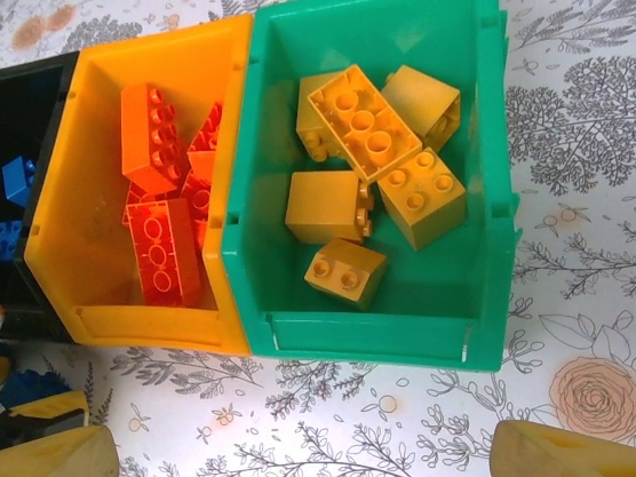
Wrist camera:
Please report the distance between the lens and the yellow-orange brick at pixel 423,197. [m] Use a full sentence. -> Measured from the camera, the yellow-orange brick at pixel 423,197 is 0.214m away.
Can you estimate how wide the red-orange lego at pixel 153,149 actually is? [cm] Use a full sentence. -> The red-orange lego at pixel 153,149 is approximately 3.8cm in width.
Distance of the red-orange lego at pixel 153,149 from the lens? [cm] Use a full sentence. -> The z-distance from the camera to the red-orange lego at pixel 153,149 is 26.8cm.
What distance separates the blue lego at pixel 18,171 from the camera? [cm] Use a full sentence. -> The distance from the camera to the blue lego at pixel 18,171 is 33.5cm.
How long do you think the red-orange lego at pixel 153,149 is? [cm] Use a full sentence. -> Based on the photo, the length of the red-orange lego at pixel 153,149 is estimated at 6.8cm.
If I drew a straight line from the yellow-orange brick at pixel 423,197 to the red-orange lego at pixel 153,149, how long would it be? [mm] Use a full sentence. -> Measured point to point, the yellow-orange brick at pixel 423,197 and the red-orange lego at pixel 153,149 are 161mm apart.
